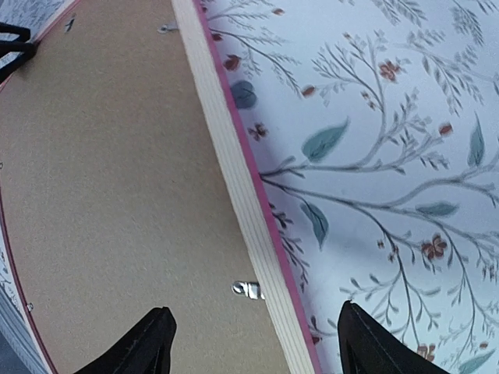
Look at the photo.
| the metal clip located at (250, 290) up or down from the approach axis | down |
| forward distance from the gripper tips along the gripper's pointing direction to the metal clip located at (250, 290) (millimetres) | 44 |
